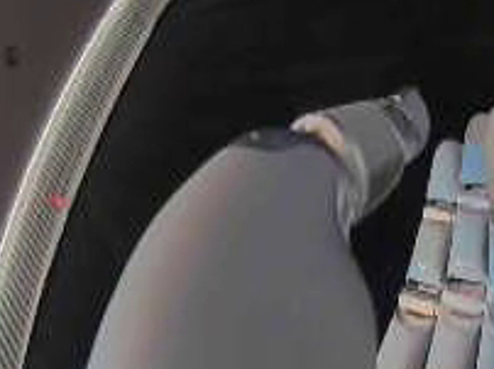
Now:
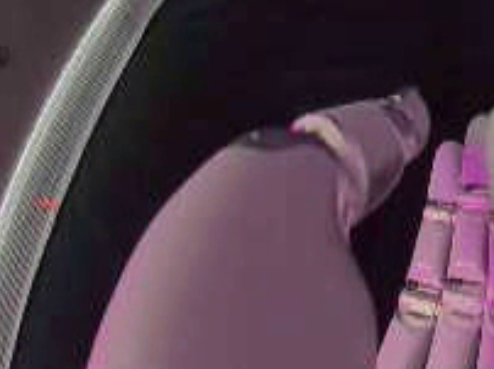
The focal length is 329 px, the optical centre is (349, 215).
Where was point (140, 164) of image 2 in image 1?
[150, 162]
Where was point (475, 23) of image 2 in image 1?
[485, 11]
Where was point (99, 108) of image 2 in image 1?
[108, 107]
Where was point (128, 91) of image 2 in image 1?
[137, 89]
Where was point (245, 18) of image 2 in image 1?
[253, 13]
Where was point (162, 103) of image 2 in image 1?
[171, 100]
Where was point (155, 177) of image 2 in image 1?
[164, 174]
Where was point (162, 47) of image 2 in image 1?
[170, 45]
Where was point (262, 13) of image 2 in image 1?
[270, 7]
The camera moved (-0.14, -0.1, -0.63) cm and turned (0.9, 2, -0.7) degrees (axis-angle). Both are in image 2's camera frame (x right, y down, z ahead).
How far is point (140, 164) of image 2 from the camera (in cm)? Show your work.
Same point in image 1: (150, 162)
Lens distortion: too large to triangulate
Depth: about 94.0 cm
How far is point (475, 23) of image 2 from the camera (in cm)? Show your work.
Same point in image 1: (485, 11)
Lens distortion: too large to triangulate
Depth: about 76.3 cm
